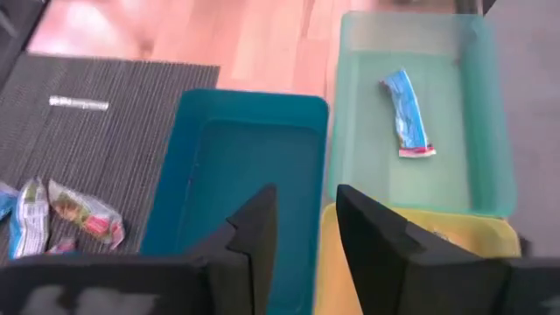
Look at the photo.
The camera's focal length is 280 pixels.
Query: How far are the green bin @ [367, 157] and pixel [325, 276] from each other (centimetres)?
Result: 15.9
